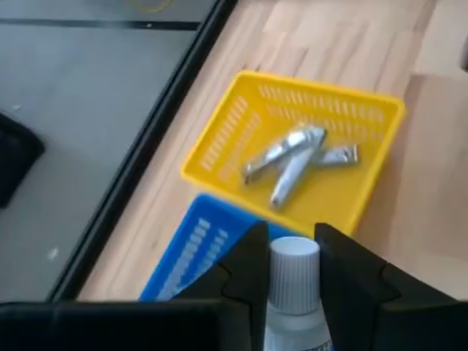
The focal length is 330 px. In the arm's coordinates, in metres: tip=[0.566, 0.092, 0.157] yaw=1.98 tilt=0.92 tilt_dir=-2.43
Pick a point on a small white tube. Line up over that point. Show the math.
Small white tube: at (295, 291)
Where the gripper would land: (293, 240)
Gap right in the image ≈ 0.003 m
Gap up in the image ≈ -0.020 m
Image right, in the arm's axes = (cos(yaw), sin(yaw)) = (cos(1.98), sin(1.98)) = (-0.398, 0.917)
Image up, in the arm's axes = (-sin(yaw), cos(yaw)) = (-0.917, -0.398)
Move = gap right × image right + gap up × image up = 0.003 × (-0.398, 0.917) + (-0.020) × (-0.917, -0.398) = (0.017, 0.011) m
Goal = tip + move = (0.566, 0.092) + (0.017, 0.011) = (0.583, 0.103) m
Distance to move = √(0.017² + 0.011²) = 0.02025 m
Lined up already (within 0.02 m)? 0.02025 ≥ 0.02, so no
